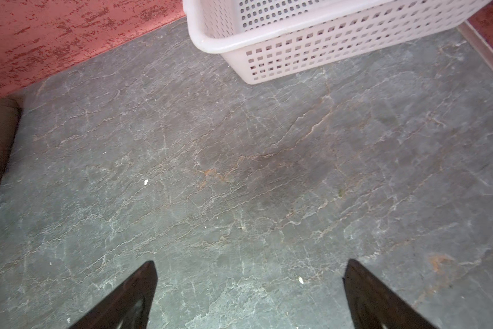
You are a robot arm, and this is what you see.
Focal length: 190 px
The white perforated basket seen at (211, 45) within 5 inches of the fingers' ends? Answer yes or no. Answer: no
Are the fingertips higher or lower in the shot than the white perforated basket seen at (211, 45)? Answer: lower
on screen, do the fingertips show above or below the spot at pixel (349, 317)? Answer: above
